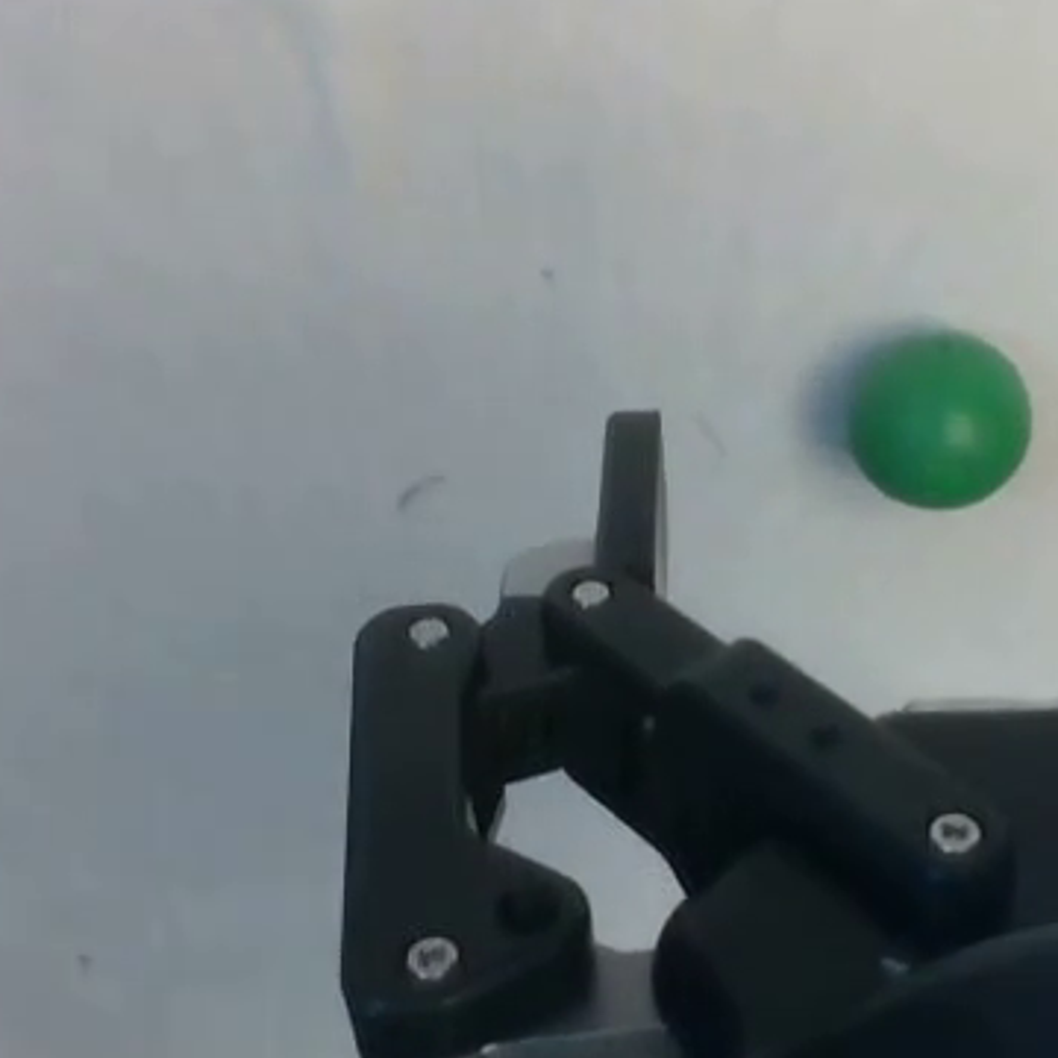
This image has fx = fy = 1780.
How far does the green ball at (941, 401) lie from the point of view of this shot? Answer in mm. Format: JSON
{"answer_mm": 414}
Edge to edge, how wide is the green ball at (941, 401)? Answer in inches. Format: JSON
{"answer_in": 1.7}
